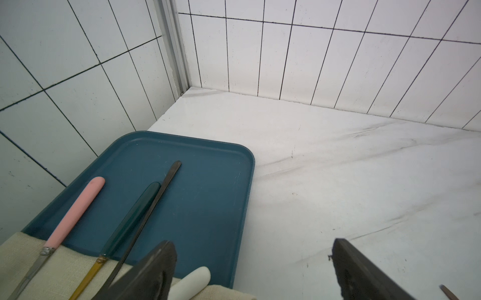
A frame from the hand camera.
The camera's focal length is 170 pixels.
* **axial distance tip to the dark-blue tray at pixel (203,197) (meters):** 0.11
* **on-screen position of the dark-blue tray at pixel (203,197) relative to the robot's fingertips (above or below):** above
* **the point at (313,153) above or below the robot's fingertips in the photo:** above
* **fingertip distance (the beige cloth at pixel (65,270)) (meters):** 0.19
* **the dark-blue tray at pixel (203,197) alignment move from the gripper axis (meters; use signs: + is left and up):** (+0.06, -0.07)
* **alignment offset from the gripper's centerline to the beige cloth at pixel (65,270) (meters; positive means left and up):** (+0.17, -0.08)
